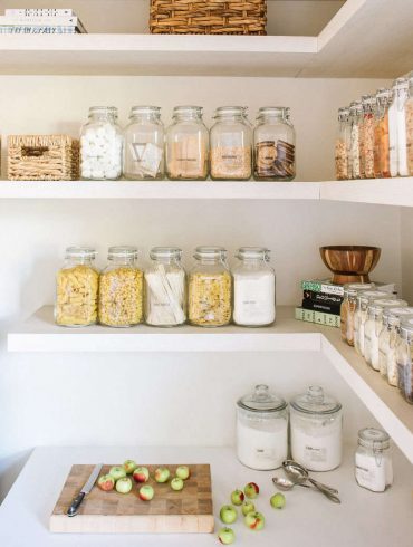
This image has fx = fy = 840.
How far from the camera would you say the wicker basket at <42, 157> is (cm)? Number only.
261.3
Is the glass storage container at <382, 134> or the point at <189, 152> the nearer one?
glass storage container at <382, 134>
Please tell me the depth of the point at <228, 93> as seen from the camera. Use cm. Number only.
290.0
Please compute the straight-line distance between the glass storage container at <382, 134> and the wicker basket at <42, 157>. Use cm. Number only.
107.0
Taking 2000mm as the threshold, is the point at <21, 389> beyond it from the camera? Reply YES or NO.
YES
